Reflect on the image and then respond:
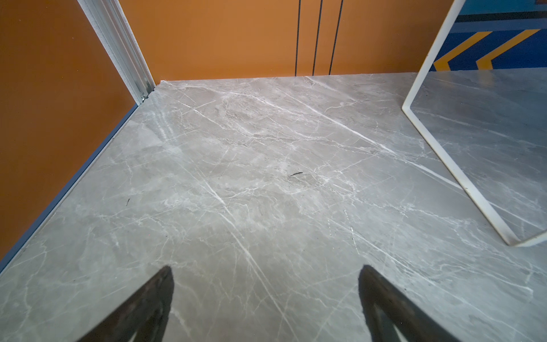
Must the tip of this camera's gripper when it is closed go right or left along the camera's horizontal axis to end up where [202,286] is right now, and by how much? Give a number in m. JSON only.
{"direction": "left", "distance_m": 0.054}

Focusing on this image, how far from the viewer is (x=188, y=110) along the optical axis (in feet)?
1.102

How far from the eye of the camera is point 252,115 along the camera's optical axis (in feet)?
1.030

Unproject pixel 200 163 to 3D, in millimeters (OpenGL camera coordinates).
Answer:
(-88, 5, -247)

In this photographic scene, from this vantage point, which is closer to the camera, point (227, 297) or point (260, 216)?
point (227, 297)

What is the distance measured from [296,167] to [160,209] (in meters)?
0.159

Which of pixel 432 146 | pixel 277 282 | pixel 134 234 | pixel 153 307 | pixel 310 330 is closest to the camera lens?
pixel 153 307

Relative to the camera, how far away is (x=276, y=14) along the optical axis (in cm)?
34.8

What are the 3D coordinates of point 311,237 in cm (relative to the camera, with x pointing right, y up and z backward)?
(4.0, -6.1, -17.8)

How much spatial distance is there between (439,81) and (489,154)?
0.190 meters

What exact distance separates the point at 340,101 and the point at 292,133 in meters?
0.118

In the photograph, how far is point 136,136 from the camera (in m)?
0.291

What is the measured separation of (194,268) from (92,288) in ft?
0.272

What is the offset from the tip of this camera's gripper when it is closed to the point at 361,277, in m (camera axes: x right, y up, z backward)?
(0.046, -0.001, -0.001)

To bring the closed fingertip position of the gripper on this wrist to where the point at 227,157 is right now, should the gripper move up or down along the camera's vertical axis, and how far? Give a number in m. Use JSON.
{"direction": "up", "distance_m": 0.064}

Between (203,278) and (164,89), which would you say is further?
(164,89)

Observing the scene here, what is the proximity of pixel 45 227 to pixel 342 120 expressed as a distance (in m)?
0.380

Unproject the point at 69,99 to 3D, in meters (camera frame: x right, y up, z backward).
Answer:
(-0.291, 0.093, -0.279)

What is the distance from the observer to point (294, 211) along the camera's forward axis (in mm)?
197

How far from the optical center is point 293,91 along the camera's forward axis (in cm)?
36.0

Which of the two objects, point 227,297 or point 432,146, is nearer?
point 227,297

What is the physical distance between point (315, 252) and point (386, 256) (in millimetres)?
61

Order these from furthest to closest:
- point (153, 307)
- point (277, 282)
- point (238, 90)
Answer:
point (238, 90)
point (277, 282)
point (153, 307)

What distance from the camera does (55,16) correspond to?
0.263 metres

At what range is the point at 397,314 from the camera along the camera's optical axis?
0.231 ft

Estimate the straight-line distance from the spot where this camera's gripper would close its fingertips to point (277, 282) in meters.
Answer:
0.070

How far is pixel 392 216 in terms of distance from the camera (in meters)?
0.189
